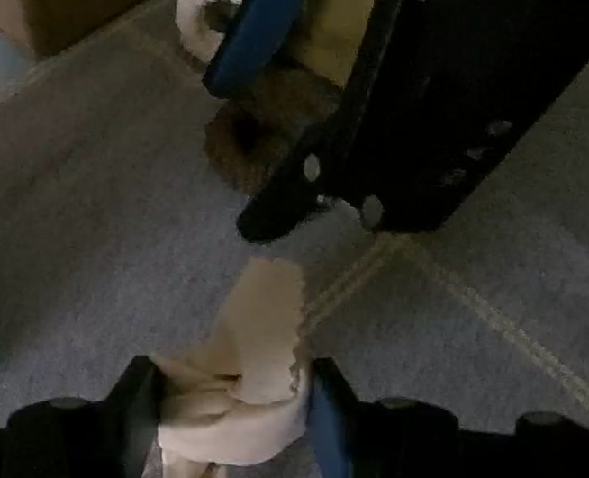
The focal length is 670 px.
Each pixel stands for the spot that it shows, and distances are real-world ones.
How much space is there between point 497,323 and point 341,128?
93 millimetres

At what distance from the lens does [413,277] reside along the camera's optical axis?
215 mm

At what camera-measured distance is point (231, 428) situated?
0.452ft

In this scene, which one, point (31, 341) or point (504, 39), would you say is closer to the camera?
point (504, 39)

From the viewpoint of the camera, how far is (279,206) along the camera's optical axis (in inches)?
7.07

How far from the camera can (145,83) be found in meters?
0.26

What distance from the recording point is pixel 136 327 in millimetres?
201

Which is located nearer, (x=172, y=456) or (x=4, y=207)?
(x=172, y=456)

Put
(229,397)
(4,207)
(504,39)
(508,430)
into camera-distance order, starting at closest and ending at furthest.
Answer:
1. (504,39)
2. (229,397)
3. (508,430)
4. (4,207)

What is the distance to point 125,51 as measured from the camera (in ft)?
0.87

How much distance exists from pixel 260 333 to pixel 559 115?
0.599 ft

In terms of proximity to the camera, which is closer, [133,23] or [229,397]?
[229,397]

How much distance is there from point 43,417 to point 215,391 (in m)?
0.05

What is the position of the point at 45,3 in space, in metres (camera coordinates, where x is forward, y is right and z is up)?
(0.238, -0.096, 0.092)

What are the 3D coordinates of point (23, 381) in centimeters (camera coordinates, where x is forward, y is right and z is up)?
(18.9, -8.1, -4.4)

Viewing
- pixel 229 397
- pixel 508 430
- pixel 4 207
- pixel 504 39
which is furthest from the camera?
pixel 4 207

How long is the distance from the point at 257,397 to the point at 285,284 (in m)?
0.03

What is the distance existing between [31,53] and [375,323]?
17.6 cm

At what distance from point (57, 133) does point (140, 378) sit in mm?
143

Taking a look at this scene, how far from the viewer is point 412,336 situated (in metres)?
0.20

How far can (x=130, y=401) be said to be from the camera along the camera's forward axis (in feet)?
0.39

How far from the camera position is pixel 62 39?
10.21 inches

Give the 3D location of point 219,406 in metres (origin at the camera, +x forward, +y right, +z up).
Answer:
(0.139, -0.016, -0.036)
